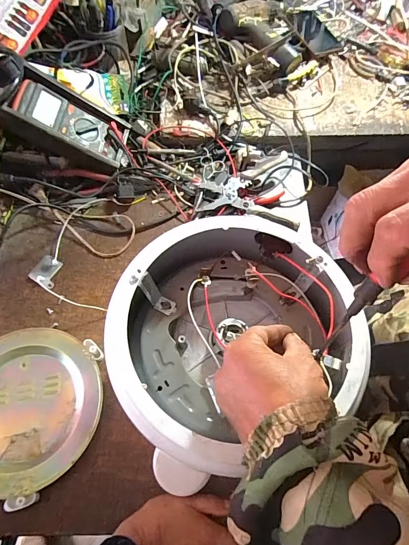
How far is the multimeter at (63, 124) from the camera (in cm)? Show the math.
Edges: (17, 93), (122, 155)
Real size ~ 20.8 cm
Apparent size = sqrt((122 - 17)**2 + (155 - 93)**2) = 122 px
Focal length ~ 340 px
Distance = focal length * real size / apparent size = 340 * 20.8 / 122 = 58.0 cm
